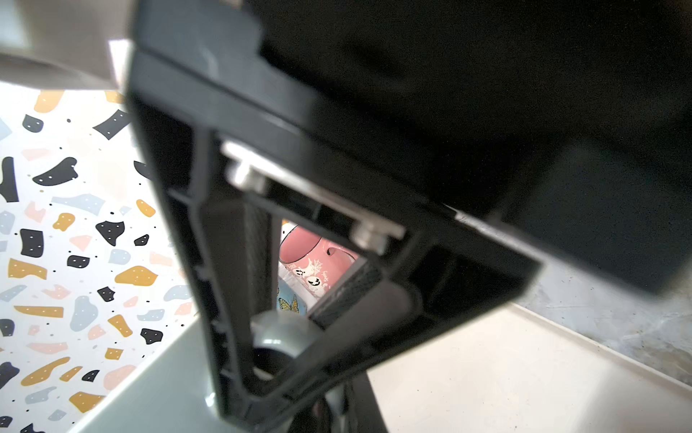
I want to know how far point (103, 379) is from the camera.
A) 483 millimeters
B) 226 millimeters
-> A
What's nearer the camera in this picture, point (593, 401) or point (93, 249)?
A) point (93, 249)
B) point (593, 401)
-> B
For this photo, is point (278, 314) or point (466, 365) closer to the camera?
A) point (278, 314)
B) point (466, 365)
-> A
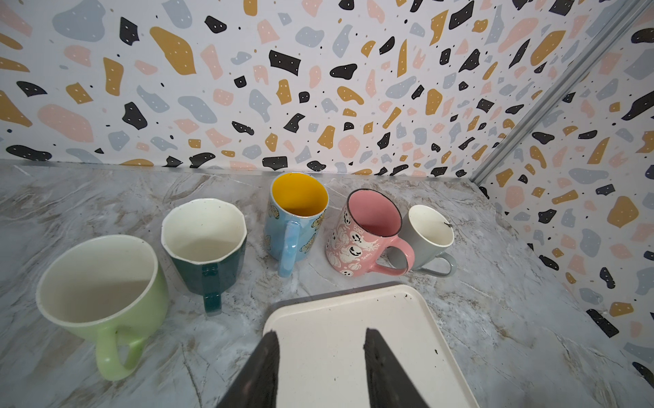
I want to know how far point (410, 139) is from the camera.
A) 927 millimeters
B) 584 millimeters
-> B
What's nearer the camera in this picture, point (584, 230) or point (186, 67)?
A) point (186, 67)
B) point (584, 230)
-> A
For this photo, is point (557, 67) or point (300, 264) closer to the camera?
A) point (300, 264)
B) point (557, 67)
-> A
